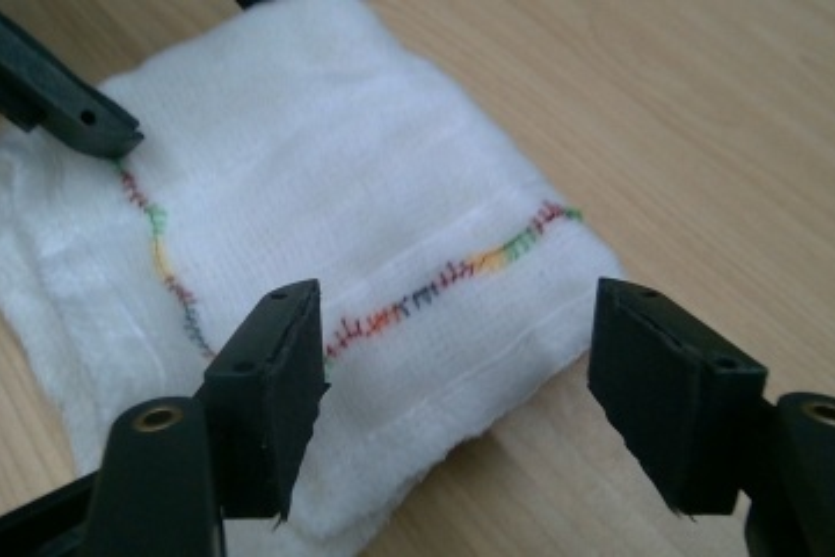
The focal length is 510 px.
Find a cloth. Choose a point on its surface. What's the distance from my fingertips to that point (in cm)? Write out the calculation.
Where the fingertips would meet: pixel (454, 307), depth ≈ 11.2 cm
Cloth: pixel (321, 168), depth ≈ 12.5 cm
Forward = object depth - fingertip depth = 12.5 - 11.2 = 1.3 cm
Right of the fingertips ≈ -3.2 cm
Down from the fingertips ≈ -3.4 cm
Total distance = √(forward² + right² + down²) = √(1.3² + (-3.2)² + (-3.4)²) = 4.8 cm
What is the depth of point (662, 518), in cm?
12.6
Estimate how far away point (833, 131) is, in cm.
19.7
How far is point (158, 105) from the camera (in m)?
0.137
